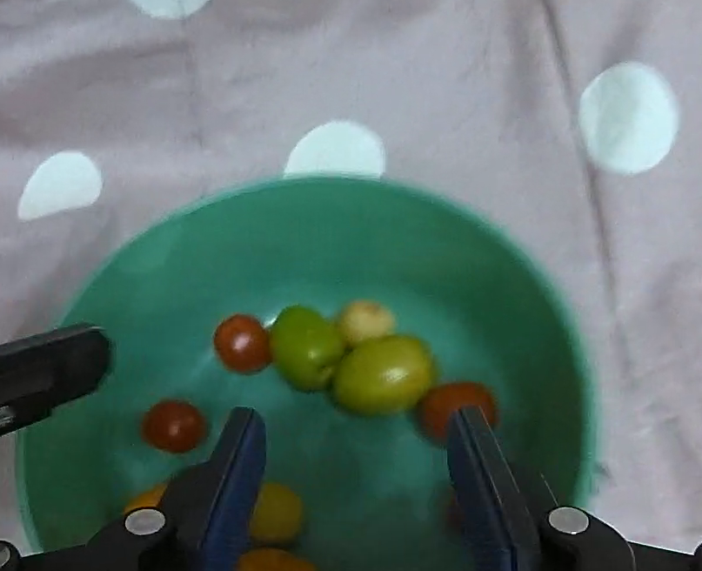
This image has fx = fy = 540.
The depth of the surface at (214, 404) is 0.254 meters.
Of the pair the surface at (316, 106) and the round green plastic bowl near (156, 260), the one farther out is the surface at (316, 106).
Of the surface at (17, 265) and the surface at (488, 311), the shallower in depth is the surface at (488, 311).
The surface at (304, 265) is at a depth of 0.258 meters.
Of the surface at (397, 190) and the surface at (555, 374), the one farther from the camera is the surface at (397, 190).
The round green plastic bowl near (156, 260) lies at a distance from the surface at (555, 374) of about 0.174 meters.
